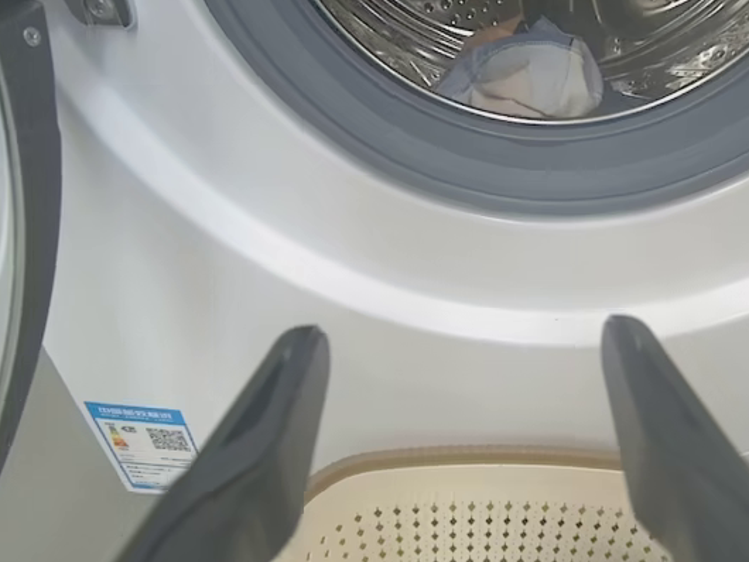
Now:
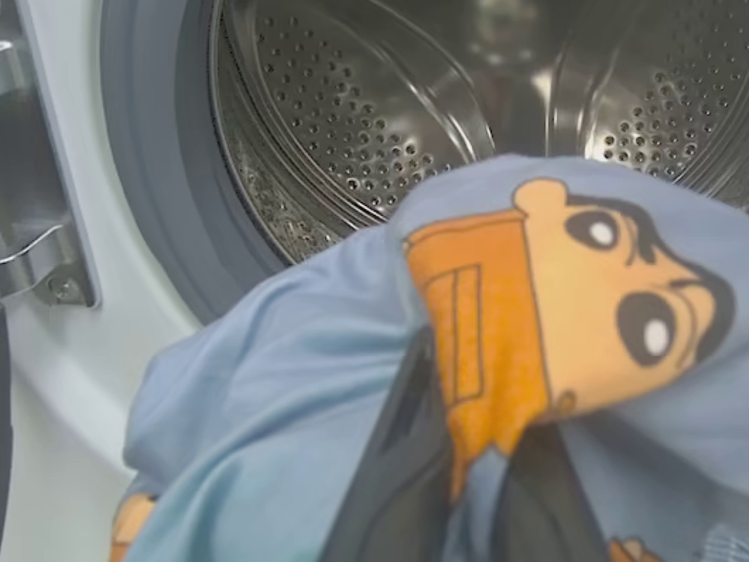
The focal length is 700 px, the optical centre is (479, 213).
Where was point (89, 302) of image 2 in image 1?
[125, 23]
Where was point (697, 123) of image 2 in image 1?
out of view
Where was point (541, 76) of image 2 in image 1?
out of view
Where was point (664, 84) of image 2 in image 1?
out of view
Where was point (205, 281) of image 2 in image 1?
out of view
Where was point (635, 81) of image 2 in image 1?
out of view
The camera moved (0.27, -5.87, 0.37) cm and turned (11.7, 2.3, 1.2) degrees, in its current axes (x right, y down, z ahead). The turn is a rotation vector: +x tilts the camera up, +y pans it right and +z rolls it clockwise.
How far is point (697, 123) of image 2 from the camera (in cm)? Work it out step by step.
Same point in image 1: out of view, so can't triangulate
Depth by eye ≈ 62.5 cm
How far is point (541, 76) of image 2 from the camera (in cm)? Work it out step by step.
Same point in image 1: out of view, so can't triangulate
Depth by eye ≈ 59.0 cm
